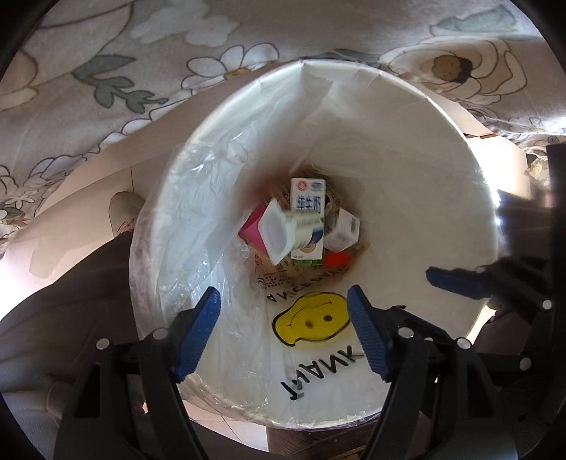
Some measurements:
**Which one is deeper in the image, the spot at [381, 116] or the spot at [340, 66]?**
the spot at [381, 116]

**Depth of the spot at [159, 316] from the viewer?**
about 7.8cm

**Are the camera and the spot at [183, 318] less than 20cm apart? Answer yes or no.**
yes

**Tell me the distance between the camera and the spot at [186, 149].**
about 6.8cm

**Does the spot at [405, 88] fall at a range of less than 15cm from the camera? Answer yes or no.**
yes

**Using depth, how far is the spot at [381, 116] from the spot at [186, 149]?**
about 10.9cm

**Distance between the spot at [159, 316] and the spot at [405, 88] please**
about 15.7cm

